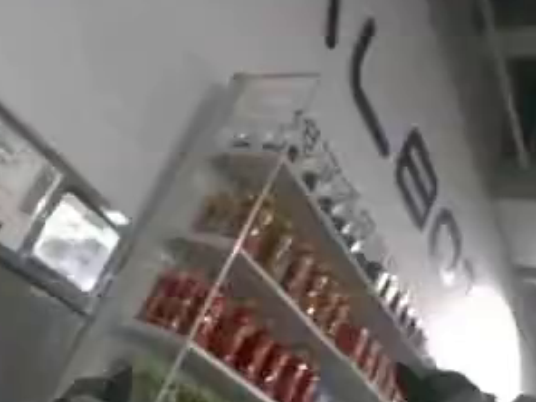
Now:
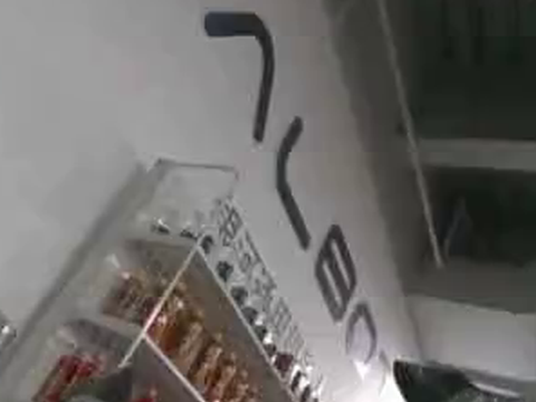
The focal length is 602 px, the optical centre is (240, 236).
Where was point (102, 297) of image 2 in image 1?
[193, 215]
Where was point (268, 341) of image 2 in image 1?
[357, 249]
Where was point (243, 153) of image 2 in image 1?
[318, 60]
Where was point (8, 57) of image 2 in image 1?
out of view
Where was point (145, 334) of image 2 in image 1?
[240, 246]
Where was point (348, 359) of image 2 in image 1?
[433, 267]
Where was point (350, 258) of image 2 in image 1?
[430, 163]
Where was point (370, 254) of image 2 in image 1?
[452, 158]
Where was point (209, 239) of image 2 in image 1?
[293, 150]
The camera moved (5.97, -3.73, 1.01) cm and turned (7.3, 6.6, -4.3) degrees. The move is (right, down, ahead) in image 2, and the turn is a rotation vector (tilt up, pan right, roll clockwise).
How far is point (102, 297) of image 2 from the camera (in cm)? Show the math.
Match in image 1: (193, 215)
Lens distortion: small
With the camera's turn undone = (193, 215) rotated by (-7.3, -6.6, 4.3) degrees = (121, 286)
Disparity in x = 121 - 102 = 19 px
Pixels from centre = 121 - 240 = -119 px
Depth = (focal length × move right - pixels from centre × move ahead) / disparity = (602 × 5.97 - (-119) × 1.01) / 19 = (3593.94 - (-120.19)) / 19 = 3714.13 / 19 = 195.5 cm
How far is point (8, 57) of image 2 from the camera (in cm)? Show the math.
Match in image 1: out of view, so can't triangulate
Estimated depth ≈ 163.8 cm
